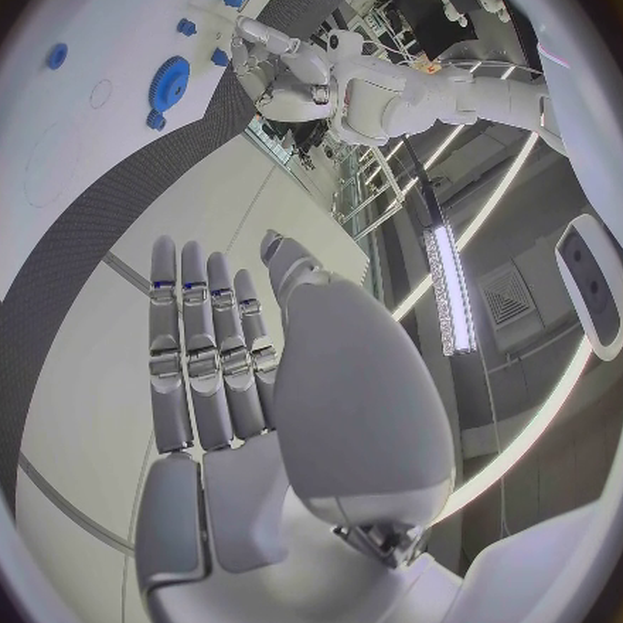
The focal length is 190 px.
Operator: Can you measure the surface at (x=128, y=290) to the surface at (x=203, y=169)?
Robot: 763 mm or so.
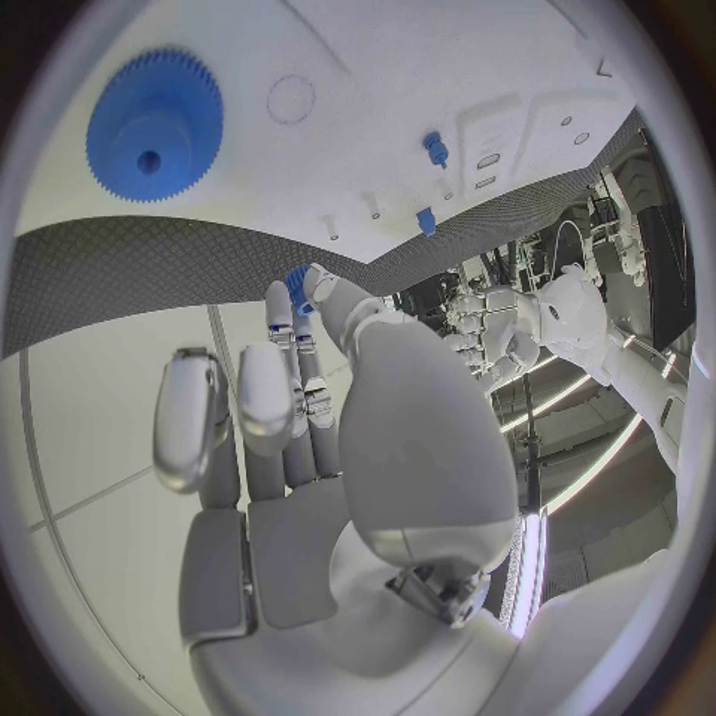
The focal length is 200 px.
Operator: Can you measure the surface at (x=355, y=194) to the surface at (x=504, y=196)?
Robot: 244 mm or so.
